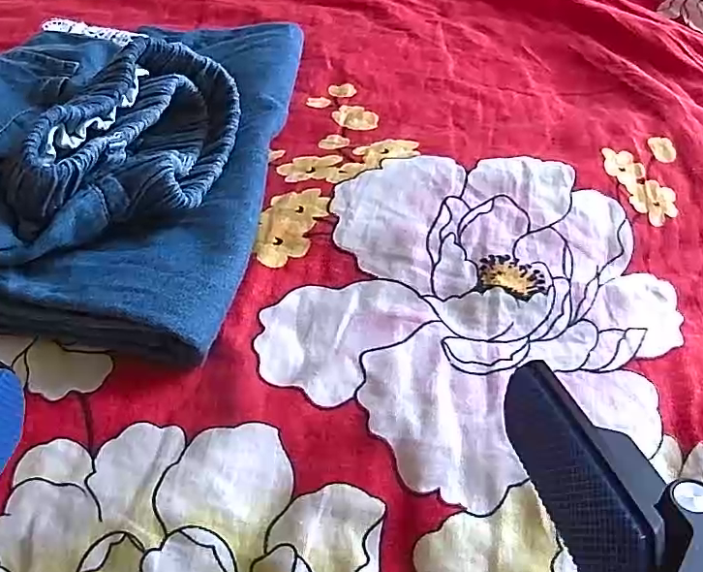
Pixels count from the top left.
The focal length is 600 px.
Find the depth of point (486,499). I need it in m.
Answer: About 0.171 metres.
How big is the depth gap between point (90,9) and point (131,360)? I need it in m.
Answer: About 0.210 metres.
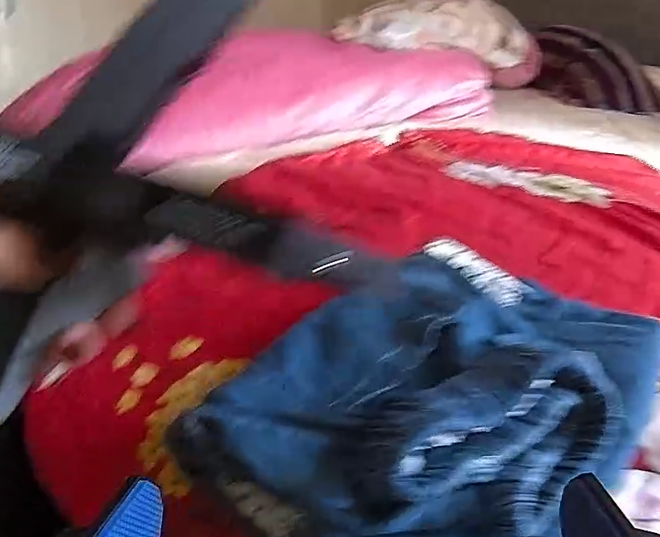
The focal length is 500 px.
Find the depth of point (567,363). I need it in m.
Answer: About 0.191 metres.
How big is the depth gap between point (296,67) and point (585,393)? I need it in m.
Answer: About 0.717 metres.
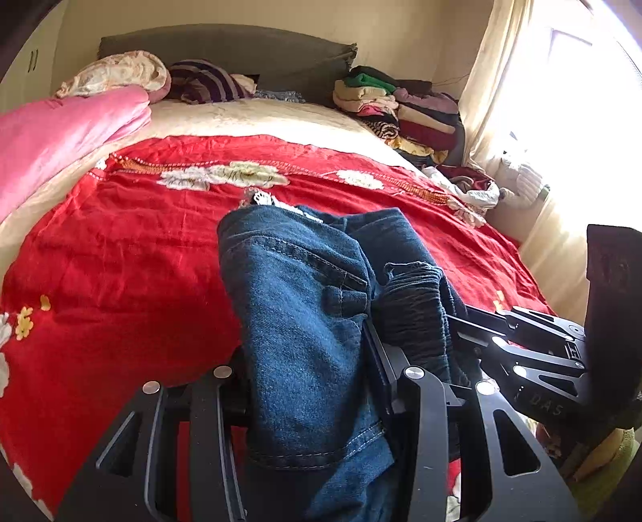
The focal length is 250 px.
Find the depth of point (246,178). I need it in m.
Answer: About 0.359 metres.
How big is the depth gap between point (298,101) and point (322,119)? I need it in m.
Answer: About 0.384 metres.
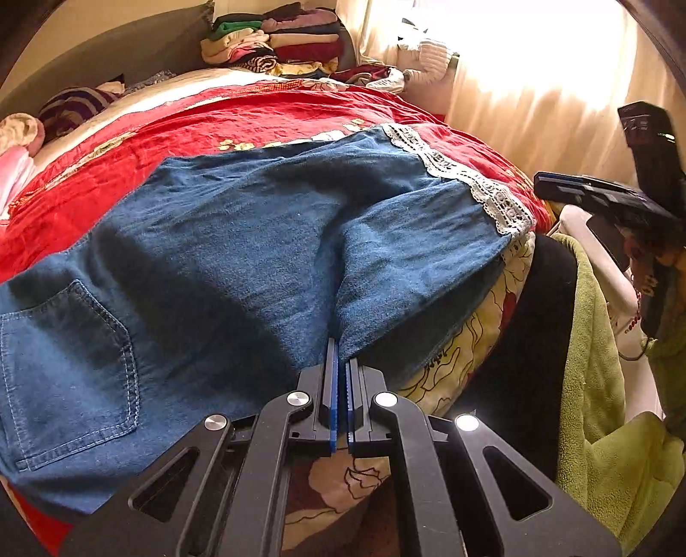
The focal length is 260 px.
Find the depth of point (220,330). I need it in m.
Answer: About 0.116 metres.
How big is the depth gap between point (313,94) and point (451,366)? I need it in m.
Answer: About 0.231 metres.
